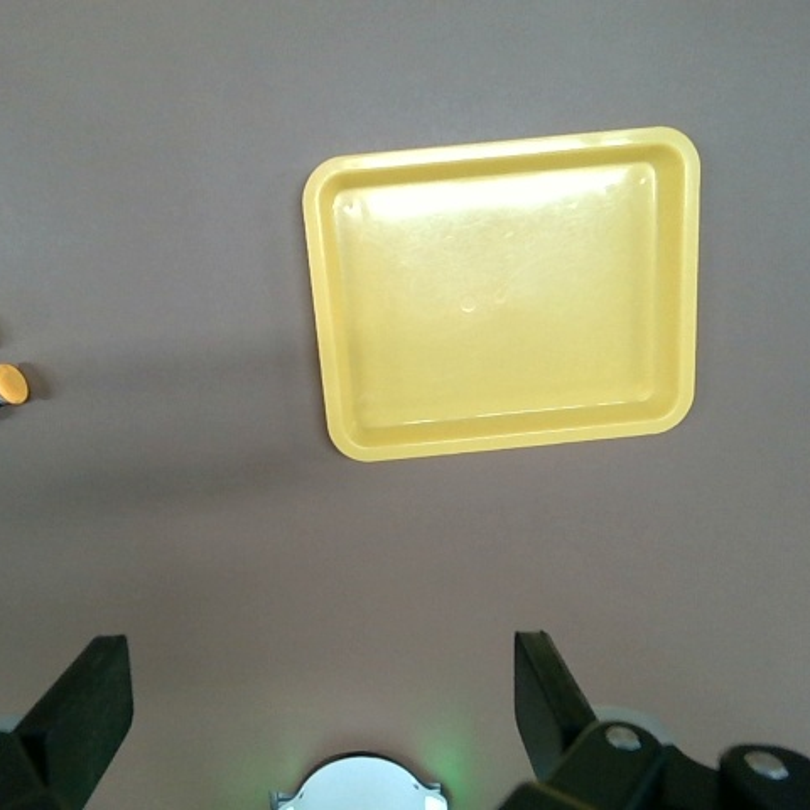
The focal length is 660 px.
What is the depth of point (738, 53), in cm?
53.9
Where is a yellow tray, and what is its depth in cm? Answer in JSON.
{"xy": [503, 286], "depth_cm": 58.5}
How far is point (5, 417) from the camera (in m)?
0.609
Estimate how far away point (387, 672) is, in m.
0.681
